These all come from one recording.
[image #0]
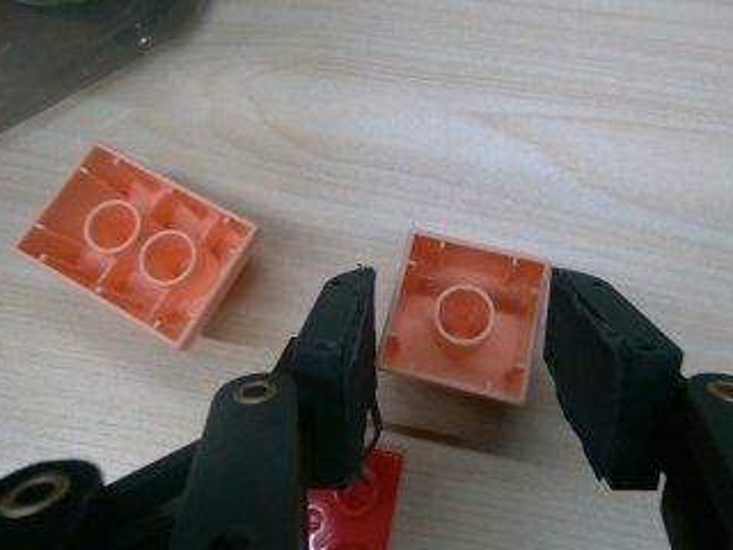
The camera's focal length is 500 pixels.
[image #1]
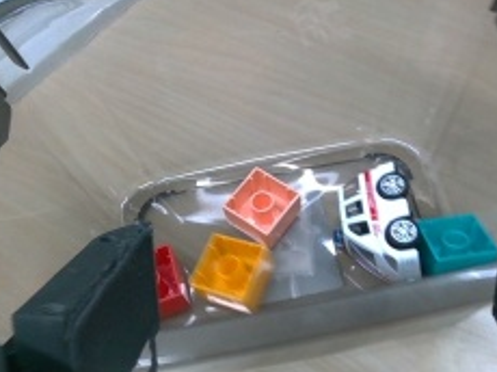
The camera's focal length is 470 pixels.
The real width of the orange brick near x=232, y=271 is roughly 39 millimeters.
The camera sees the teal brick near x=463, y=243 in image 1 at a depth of 241 millimeters.
